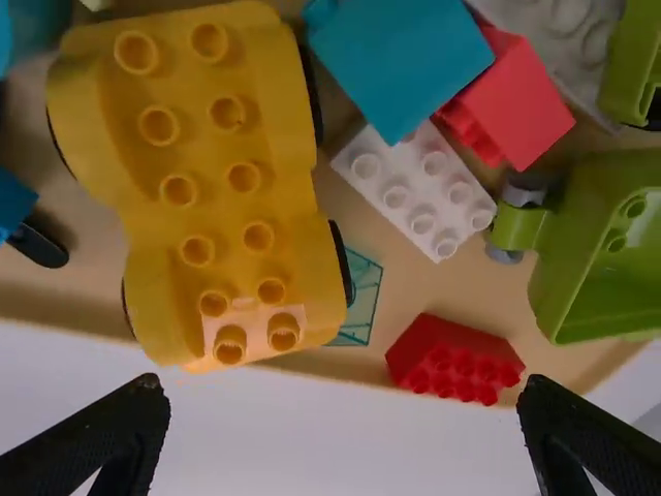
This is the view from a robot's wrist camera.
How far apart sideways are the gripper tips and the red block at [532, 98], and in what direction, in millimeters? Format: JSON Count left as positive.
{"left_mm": -50}
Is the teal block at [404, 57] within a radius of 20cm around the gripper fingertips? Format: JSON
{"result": true}
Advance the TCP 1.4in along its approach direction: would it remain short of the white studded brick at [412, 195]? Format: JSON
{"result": true}
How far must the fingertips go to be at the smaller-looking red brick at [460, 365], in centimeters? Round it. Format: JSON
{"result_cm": 11}
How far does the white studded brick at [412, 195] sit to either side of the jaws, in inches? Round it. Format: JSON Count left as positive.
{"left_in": -1}
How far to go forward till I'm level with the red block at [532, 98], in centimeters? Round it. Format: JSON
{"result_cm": 4}
